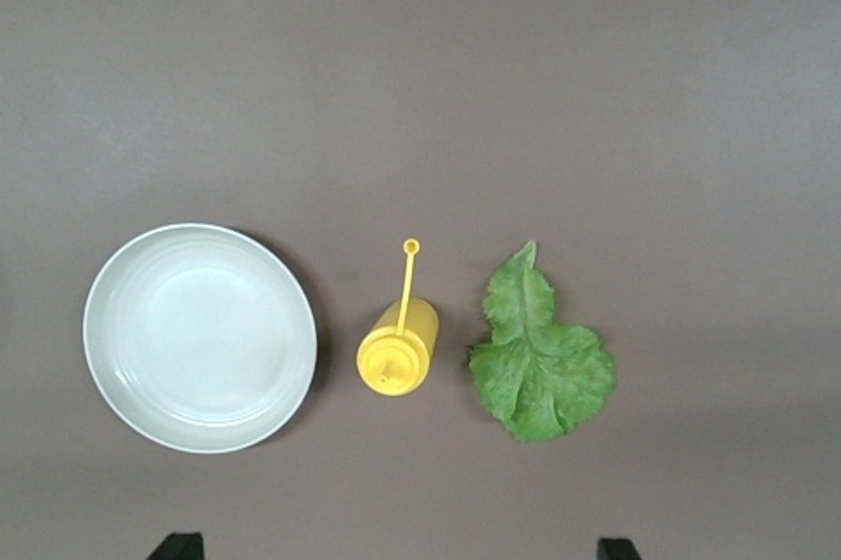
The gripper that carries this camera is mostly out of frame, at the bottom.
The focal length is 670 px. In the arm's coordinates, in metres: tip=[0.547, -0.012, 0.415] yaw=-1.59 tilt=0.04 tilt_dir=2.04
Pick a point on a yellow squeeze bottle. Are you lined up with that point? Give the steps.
Yellow squeeze bottle: pixel (395, 350)
Spot straight below the gripper: (449, 314)
Offset right in the picture ~ -0.031 m
Offset up in the picture ~ -0.002 m
Picture right, in the arm's axes = (cos(yaw), sin(yaw)) = (cos(-1.59), sin(-1.59)) = (-0.019, -1.000)
Picture up, in the arm's axes = (-sin(yaw), cos(yaw)) = (1.000, -0.019)
Move = offset right * picture right + offset up * picture up = -0.031 * (-0.019, -1.000) + (-0.002) * (1.000, -0.019) = (-0.001, 0.031) m
New position = tip + move = (0.547, -0.012) + (-0.001, 0.031) = (0.546, 0.019) m
Length of the move = sqrt((-0.001)**2 + 0.031**2) = 0.031 m
Lined up (within 0.02 m)? 0.031 >= 0.02, so no
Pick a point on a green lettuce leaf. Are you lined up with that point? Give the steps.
Green lettuce leaf: pixel (539, 350)
Spot straight below the gripper: (449, 314)
Offset right in the picture ~ 0.076 m
Offset up in the picture ~ -0.029 m
Picture right, in the arm's axes = (cos(yaw), sin(yaw)) = (cos(-1.59), sin(-1.59)) = (-0.019, -1.000)
Picture up, in the arm's axes = (-sin(yaw), cos(yaw)) = (1.000, -0.019)
Move = offset right * picture right + offset up * picture up = 0.076 * (-0.019, -1.000) + (-0.029) * (1.000, -0.019) = (-0.030, -0.075) m
New position = tip + move = (0.547, -0.012) + (-0.030, -0.075) = (0.517, -0.087) m
Length of the move = sqrt((-0.030)**2 + (-0.075)**2) = 0.081 m
Lined up (within 0.02 m)? 0.081 >= 0.02, so no
